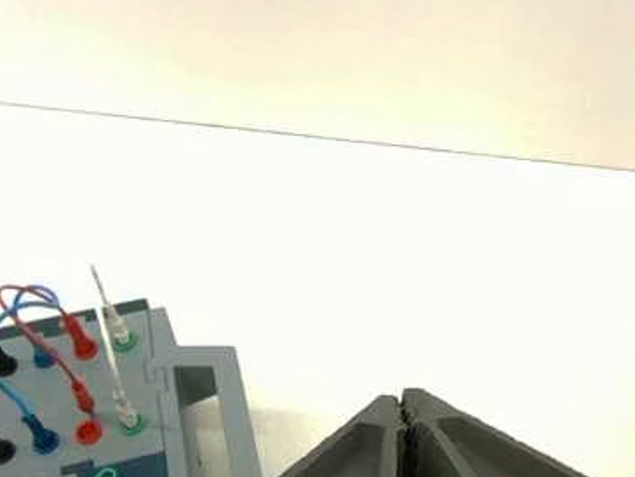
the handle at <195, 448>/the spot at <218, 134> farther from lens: The spot at <218, 134>
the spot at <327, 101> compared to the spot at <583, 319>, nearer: The spot at <583, 319>
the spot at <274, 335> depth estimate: 50.7 cm
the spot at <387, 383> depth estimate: 47.8 cm
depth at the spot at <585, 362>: 48.4 cm
